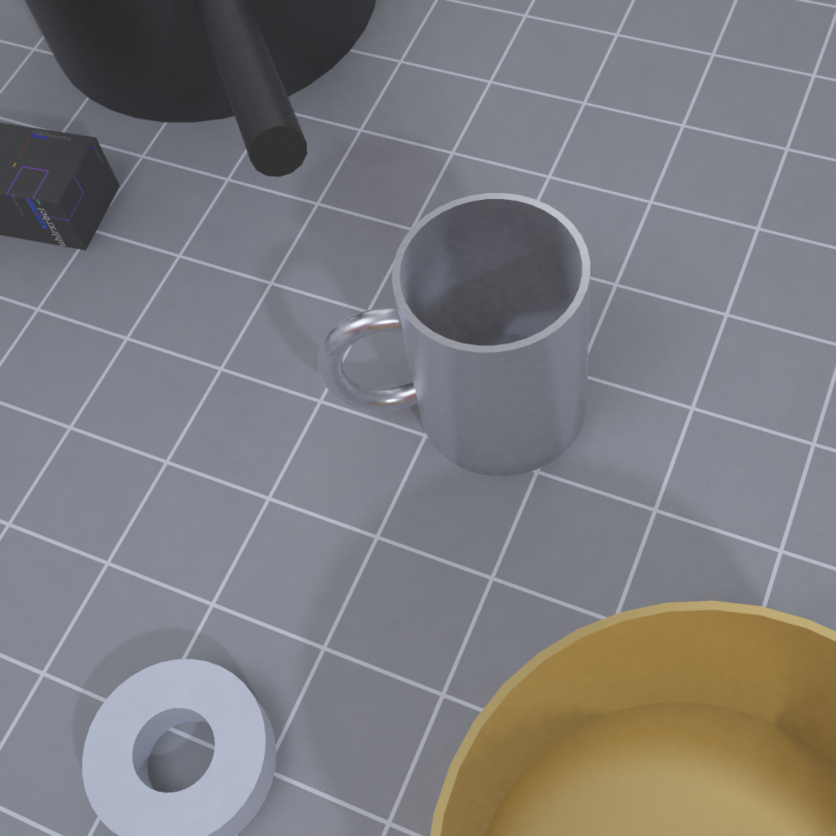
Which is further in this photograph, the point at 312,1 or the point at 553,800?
the point at 312,1

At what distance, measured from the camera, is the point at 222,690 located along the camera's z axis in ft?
1.493

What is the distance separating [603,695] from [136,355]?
0.906ft

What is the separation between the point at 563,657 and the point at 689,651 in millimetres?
53

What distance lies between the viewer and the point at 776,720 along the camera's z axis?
437mm

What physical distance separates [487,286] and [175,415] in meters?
0.157

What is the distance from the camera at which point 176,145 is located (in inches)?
24.82

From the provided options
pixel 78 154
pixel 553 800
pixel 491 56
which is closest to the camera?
pixel 553 800

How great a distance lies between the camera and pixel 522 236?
477mm

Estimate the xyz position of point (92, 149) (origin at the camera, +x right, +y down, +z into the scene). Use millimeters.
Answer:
(-162, -134, 586)

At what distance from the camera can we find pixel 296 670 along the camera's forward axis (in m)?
0.475

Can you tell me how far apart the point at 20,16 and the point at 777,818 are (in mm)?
596

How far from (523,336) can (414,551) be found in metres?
0.115

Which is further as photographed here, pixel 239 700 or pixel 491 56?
pixel 491 56

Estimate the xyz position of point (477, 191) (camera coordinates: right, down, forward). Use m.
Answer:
(0.030, -0.114, 0.591)

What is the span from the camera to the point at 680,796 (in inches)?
16.97

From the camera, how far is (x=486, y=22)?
651 mm

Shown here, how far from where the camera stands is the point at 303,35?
2.014 ft

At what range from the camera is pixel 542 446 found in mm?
494

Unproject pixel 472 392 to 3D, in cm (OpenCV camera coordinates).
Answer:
(2.1, -1.0, 45.1)

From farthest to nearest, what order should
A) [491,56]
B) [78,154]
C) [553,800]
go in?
[491,56] → [78,154] → [553,800]

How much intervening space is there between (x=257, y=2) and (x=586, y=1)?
18.8cm
